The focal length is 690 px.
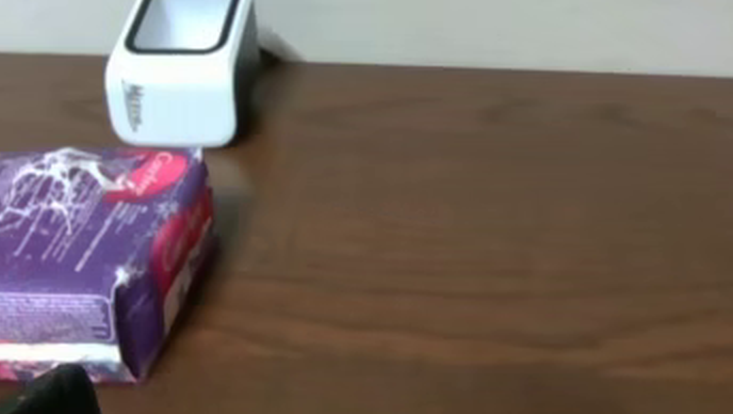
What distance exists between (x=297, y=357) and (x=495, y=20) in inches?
14.23

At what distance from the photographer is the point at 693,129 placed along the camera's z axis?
1.613 feet

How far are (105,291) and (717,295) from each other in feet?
0.954

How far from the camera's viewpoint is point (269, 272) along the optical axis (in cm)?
38.3

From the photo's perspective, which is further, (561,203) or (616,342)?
(561,203)

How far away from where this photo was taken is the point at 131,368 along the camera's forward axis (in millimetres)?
310

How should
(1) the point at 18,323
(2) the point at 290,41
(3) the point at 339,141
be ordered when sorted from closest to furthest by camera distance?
(1) the point at 18,323 < (3) the point at 339,141 < (2) the point at 290,41

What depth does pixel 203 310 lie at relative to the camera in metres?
0.360

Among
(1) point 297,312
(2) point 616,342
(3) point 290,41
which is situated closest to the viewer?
(2) point 616,342

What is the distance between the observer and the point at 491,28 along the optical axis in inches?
22.74

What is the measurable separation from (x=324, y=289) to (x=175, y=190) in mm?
90

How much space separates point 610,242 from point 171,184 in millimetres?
240

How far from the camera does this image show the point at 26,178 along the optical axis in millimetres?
357

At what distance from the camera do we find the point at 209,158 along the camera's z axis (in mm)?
489

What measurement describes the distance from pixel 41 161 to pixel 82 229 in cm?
6.8

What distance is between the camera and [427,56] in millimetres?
603

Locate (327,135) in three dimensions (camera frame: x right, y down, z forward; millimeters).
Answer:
(-27, -52, 509)

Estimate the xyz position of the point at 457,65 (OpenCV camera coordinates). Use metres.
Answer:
(0.081, -0.126, 0.603)

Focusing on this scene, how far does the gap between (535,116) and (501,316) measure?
225mm

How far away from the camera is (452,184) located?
445 millimetres

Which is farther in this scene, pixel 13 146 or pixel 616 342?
pixel 13 146

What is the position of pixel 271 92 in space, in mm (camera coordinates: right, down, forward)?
(-76, -94, 573)

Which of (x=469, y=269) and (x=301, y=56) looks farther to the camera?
(x=301, y=56)
